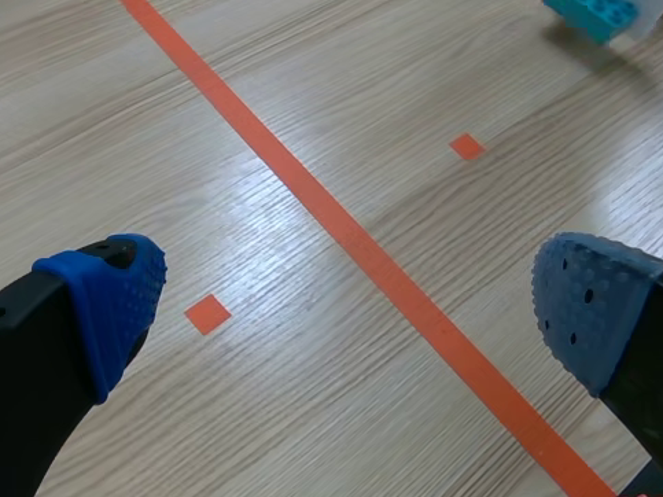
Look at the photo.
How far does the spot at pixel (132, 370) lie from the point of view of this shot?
Approximately 29.6 cm.
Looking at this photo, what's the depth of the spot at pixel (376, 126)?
Its depth is about 39.8 cm.
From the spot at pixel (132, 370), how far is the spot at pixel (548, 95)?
My estimate is 36.1 cm.
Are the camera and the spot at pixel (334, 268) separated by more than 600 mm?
No.
